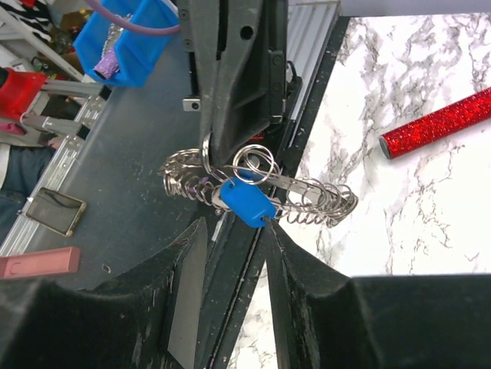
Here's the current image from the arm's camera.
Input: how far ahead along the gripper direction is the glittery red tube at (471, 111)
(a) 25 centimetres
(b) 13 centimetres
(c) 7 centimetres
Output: a
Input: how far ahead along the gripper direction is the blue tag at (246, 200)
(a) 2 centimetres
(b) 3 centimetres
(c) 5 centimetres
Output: a
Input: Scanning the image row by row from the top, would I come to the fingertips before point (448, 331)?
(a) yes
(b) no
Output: a
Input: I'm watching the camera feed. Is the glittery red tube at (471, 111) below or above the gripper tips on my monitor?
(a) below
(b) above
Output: b
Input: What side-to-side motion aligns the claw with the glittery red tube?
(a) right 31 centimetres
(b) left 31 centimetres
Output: a
